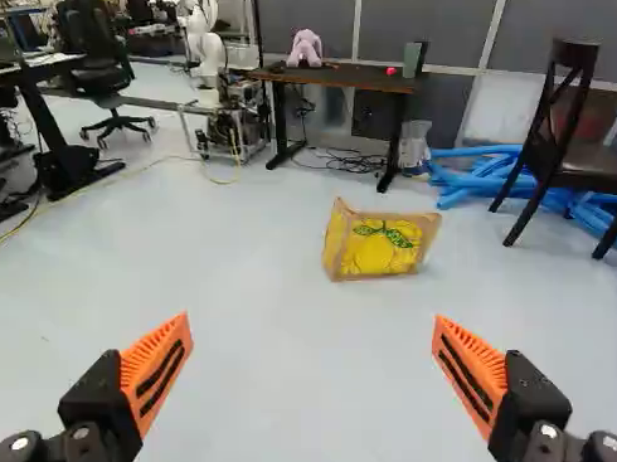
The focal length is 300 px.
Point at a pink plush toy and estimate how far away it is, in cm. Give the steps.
Pixel: (306, 48)
Endpoints: (304, 29), (304, 64)
Span in the image = 64 - 29 = 35 px
Actual span ≈ 22.0 cm
Distance = focal length * actual span / span in the image = 300 * 22.0 / 35 = 188.6 cm
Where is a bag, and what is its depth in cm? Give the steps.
Pixel: (379, 243)
Endpoints: (324, 237), (426, 253)
Span in the image = sqrt((426 - 324)^2 + (253 - 237)^2) = 103 px
Actual span ≈ 46.4 cm
Distance = focal length * actual span / span in the image = 300 * 46.4 / 103 = 135.1 cm
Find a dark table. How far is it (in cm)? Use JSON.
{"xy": [339, 76], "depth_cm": 178.7}
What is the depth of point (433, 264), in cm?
146.8
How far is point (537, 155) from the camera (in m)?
1.436
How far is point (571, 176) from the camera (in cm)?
129.7
